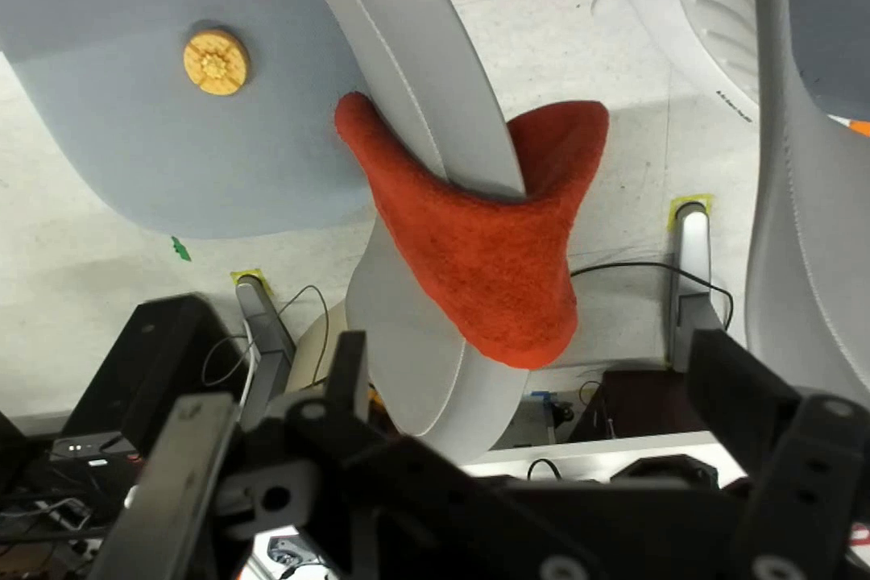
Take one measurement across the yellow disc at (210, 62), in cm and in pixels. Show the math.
Real span ≈ 7.6 cm
Edge pixels: (184, 62), (249, 62)
Apparent span = 249 - 184 = 65 px
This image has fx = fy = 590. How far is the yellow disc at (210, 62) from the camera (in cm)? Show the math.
Depth = focal length * real span / apparent span = 590 * 7.6 / 65 = 69.0 cm
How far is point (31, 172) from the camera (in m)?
1.360
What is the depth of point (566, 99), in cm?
118.9
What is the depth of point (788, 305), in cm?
24.6
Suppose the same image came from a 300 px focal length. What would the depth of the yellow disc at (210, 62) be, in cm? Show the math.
Depth = focal length * real span / apparent span = 300 * 7.6 / 65 = 35.1 cm
